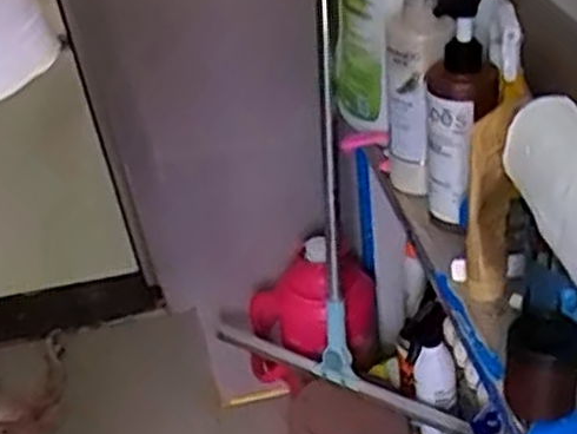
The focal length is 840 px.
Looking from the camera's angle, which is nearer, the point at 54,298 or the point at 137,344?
the point at 137,344

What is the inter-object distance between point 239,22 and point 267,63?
7.7cm

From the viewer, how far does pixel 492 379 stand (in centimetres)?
65.8

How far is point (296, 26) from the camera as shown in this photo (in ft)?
4.063

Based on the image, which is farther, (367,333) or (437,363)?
(367,333)

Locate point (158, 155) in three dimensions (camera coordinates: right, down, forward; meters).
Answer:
(-0.218, -0.102, 1.511)

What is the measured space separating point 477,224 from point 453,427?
456 millimetres

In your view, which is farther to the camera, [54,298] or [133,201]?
[54,298]

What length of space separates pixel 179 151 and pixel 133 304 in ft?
1.579

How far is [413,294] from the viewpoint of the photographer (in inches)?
52.39

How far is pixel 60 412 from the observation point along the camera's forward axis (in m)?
1.554

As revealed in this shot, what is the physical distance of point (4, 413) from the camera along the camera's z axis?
1512 millimetres

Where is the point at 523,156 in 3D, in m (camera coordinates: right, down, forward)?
(0.180, -0.047, 0.634)

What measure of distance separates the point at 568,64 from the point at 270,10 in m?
0.550

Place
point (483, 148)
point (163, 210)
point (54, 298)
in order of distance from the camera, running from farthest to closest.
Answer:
point (54, 298) → point (163, 210) → point (483, 148)

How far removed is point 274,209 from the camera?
137.5 cm

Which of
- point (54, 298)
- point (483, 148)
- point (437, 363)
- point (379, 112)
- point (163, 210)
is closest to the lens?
point (483, 148)

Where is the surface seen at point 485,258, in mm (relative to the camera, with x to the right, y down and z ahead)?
(170, 35, 711)

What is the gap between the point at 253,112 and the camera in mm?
1359

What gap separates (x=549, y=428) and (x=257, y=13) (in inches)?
33.60

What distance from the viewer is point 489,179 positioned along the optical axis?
0.676 m

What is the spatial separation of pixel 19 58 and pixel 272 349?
94.8 centimetres

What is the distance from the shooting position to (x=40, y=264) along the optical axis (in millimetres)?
1916
